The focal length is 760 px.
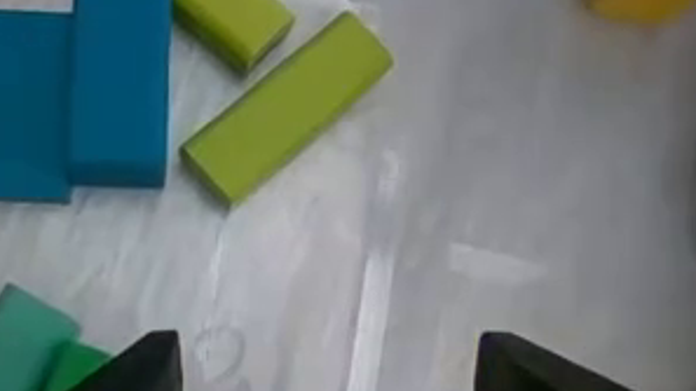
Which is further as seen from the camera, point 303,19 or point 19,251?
point 303,19

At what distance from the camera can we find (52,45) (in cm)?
23.2

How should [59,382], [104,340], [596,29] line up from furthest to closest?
[596,29], [104,340], [59,382]

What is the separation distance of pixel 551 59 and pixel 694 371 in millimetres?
122

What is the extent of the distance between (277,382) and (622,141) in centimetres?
15.5

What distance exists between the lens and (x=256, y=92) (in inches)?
9.88

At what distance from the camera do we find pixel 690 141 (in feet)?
0.994

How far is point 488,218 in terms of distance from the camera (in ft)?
0.901

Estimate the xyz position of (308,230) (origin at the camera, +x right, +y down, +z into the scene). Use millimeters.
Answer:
(-14, 12, 257)

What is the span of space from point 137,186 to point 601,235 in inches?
6.43

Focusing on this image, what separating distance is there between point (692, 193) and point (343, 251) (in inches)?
5.28

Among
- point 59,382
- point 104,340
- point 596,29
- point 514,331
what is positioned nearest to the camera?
point 59,382

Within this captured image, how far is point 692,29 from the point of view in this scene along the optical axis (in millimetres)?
317

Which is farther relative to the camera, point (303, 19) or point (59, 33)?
point (303, 19)

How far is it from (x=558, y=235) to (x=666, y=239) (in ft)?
0.135

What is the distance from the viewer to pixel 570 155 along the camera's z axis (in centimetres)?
28.9

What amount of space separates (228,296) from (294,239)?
0.096ft

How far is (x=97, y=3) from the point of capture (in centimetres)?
23.0

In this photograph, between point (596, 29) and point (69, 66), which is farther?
point (596, 29)

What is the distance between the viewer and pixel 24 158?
224 mm

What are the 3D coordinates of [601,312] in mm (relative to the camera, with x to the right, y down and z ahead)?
(86, 41, 276)

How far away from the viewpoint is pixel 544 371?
0.093 meters

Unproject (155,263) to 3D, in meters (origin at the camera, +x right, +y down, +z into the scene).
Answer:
(-0.063, 0.022, 0.242)
